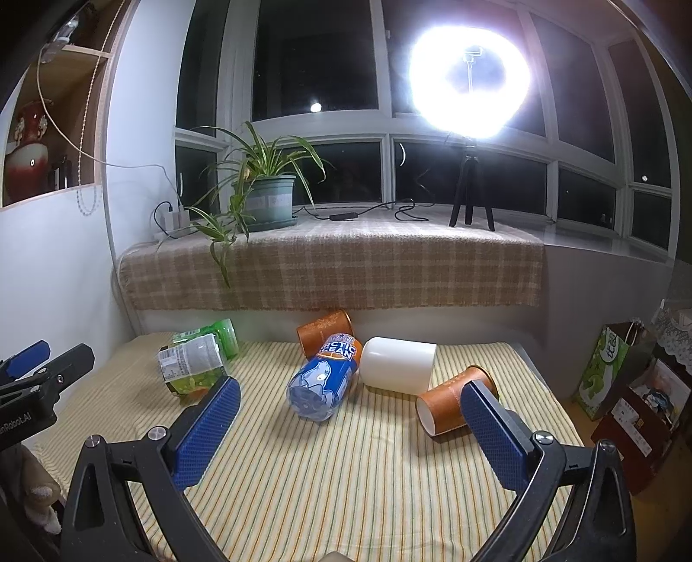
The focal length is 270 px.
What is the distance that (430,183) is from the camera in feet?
3.627

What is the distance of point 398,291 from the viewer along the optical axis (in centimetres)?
45.7

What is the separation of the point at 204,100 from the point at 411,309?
126.7 cm

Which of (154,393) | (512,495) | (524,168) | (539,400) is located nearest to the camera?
(512,495)

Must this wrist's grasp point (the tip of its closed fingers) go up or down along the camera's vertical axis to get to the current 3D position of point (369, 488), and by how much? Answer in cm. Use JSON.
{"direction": "down", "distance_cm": 15.6}

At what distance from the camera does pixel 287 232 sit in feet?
1.584

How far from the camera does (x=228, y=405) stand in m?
0.094

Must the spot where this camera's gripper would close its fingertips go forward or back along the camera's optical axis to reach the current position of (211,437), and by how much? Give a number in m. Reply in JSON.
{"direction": "back", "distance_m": 0.052}

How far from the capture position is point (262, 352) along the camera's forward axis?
46.2 centimetres

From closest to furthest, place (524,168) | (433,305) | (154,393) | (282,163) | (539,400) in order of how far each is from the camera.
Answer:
(539,400) → (154,393) → (433,305) → (282,163) → (524,168)

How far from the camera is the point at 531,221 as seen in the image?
1.105 meters

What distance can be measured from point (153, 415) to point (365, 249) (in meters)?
0.431

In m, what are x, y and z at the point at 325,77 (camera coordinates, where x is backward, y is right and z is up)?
(-0.914, -0.107, 1.038)

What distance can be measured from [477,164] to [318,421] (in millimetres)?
549

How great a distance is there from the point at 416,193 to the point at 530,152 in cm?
68.8

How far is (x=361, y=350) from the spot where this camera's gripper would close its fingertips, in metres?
0.259

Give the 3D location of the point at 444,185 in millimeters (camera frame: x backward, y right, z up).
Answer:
(-1105, 453, 534)

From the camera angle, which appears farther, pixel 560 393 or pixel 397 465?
pixel 560 393

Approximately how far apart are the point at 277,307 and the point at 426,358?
0.290 m

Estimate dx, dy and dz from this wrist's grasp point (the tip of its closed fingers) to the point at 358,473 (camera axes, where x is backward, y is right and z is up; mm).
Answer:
(-110, 10, -149)

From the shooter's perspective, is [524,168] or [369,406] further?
[524,168]

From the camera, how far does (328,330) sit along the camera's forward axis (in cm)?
42.5

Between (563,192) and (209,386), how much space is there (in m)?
1.720

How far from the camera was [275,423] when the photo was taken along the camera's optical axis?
1.011ft

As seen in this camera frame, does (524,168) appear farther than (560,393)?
Yes

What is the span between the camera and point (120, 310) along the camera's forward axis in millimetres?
498

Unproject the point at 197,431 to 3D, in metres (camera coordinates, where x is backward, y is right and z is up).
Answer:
(-0.070, -0.050, -0.044)
